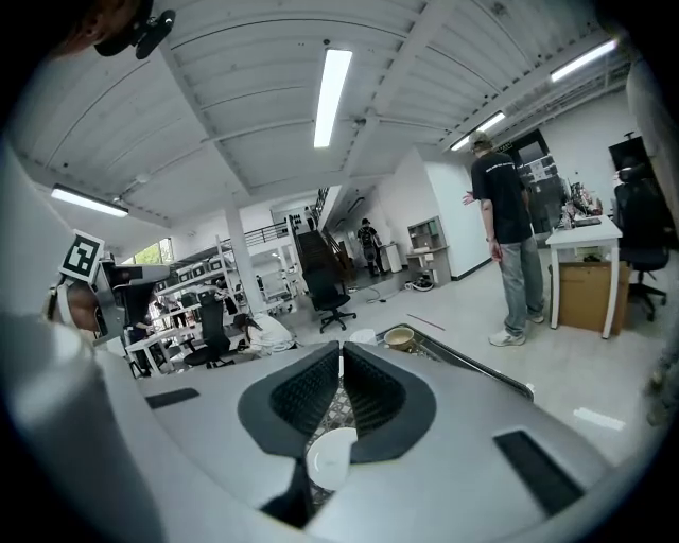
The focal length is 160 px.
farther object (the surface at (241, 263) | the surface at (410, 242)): the surface at (410, 242)
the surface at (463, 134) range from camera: 210 centimeters
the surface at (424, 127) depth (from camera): 215 centimeters
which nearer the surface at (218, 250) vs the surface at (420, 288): the surface at (218, 250)
